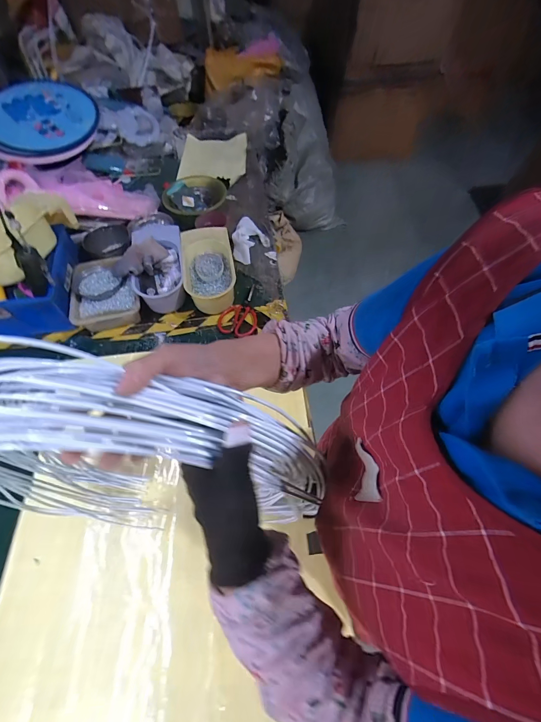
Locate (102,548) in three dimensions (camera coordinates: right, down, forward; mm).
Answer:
(-323, 358, 588)

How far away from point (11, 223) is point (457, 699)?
900 mm

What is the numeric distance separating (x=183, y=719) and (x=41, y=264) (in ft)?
2.949

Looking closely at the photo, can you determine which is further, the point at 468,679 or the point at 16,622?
the point at 16,622

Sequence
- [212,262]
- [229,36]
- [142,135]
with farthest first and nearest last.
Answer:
[229,36], [142,135], [212,262]

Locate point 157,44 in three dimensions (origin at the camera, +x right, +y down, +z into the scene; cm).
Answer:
(-50.8, -142.5, 138.3)

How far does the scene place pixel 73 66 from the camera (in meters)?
1.434

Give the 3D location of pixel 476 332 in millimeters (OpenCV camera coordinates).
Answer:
(150, -21, 222)

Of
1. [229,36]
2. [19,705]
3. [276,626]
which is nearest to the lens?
[276,626]

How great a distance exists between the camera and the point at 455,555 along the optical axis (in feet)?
0.633

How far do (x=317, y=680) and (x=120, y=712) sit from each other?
1.514 feet

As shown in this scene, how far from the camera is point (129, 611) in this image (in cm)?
54.1

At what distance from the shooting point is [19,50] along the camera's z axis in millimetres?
1376

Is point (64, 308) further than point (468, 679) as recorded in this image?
Yes

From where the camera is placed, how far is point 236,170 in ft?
4.547

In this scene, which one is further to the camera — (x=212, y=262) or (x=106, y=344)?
(x=212, y=262)

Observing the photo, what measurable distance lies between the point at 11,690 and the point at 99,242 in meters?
1.069

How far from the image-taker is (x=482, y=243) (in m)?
0.241

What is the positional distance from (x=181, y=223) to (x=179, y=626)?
109.7 centimetres

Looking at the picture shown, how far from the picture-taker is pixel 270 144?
5.297ft

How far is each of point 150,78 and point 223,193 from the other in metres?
0.800

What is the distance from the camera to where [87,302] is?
2.729 feet

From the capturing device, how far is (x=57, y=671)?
0.499 m
